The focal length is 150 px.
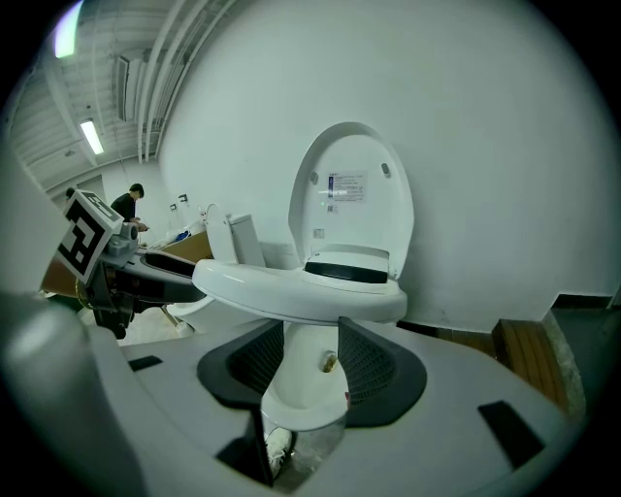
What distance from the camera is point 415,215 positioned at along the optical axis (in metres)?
0.48

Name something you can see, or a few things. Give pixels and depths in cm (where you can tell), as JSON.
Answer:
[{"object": "seat", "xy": [301, 291]}, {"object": "lid", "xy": [354, 189], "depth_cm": 48.7}]

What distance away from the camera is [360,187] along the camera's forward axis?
476mm

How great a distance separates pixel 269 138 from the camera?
26.93 inches

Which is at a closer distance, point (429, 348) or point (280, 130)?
point (429, 348)

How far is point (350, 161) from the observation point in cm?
47.2

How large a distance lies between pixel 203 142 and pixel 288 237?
1.33 m

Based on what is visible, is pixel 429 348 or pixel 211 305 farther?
pixel 211 305

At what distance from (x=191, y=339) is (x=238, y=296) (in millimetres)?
46

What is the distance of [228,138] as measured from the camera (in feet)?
2.79

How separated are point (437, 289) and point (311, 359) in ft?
2.05

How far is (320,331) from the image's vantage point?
544mm

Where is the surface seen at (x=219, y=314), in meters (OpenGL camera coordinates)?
(-0.450, -0.348, -0.625)

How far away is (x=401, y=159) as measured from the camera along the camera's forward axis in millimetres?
430

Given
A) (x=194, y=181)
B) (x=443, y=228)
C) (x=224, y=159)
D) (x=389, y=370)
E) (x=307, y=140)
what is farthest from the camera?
(x=194, y=181)

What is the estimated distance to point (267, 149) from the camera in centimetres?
72.1

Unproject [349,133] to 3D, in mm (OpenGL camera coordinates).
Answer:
(147, 410, -446)

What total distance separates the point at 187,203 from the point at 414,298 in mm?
2780
